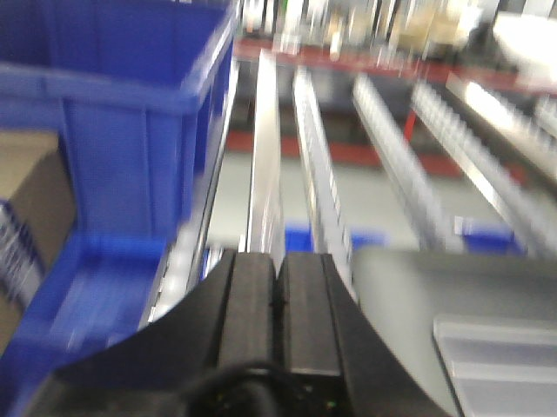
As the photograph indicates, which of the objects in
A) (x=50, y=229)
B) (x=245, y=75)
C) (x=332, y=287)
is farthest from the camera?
(x=245, y=75)

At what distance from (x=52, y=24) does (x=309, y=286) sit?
77.6cm

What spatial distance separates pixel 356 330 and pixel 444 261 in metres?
0.43

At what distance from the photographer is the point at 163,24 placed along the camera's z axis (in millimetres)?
687

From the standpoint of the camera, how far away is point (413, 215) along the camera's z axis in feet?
2.07

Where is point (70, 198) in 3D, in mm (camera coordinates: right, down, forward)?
(-186, 9, 403)

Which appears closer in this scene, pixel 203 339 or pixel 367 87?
pixel 203 339

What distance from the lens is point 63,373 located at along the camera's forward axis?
0.202 ft

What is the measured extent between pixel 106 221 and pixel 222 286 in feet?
1.24

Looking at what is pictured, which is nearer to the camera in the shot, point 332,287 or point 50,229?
point 332,287

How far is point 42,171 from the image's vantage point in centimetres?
37.4

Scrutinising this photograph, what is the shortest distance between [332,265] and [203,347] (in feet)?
0.15

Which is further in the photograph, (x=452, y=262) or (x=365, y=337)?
(x=452, y=262)

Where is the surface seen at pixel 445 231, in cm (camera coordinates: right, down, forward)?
(22.7, 5.4, 55.5)

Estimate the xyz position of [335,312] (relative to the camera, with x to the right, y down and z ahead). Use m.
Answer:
(0.014, 0.026, 0.092)

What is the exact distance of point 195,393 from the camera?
2.41 inches

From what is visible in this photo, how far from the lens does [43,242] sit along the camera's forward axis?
0.34 metres

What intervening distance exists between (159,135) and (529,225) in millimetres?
541

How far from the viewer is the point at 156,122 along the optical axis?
386 mm

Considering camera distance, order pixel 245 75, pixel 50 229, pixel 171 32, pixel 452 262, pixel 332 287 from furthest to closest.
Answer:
pixel 245 75, pixel 171 32, pixel 452 262, pixel 50 229, pixel 332 287

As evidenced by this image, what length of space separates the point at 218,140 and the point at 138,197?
31.4cm

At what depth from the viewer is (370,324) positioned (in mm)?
89

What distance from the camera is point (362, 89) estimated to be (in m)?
1.22
